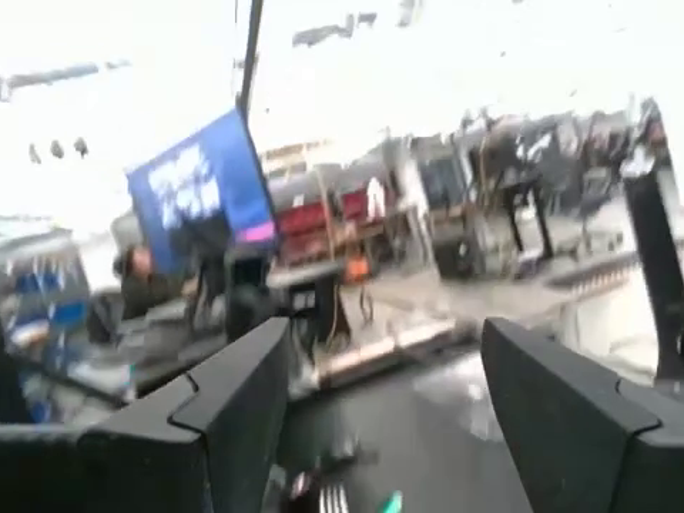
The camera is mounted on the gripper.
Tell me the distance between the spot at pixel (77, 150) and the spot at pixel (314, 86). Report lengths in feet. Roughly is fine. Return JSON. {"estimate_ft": 8}
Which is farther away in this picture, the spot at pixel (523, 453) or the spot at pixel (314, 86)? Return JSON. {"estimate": "spot at pixel (314, 86)"}
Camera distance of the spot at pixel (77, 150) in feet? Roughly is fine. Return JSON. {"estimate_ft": 13}
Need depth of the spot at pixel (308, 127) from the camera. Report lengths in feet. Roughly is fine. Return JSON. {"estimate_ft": 16}
